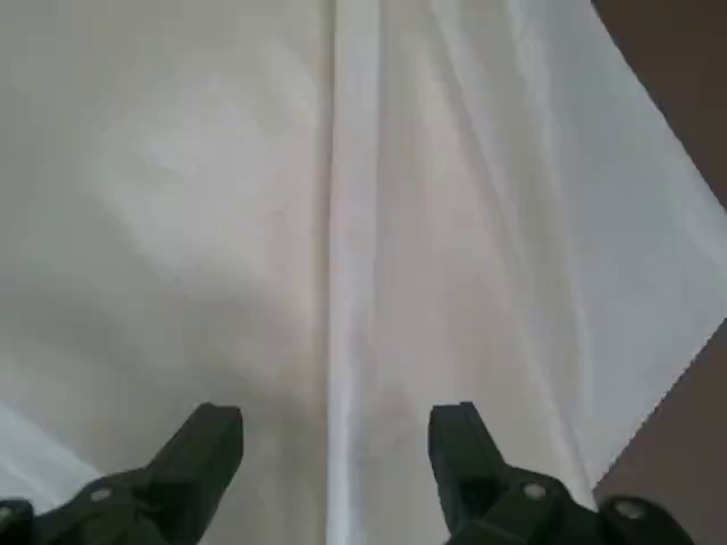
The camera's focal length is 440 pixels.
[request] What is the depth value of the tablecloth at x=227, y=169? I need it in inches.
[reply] 7.8
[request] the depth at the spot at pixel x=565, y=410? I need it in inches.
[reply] 10.1
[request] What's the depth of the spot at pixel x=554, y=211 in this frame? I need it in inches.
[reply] 9.8
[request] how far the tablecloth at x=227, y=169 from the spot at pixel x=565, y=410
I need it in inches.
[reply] 9.0
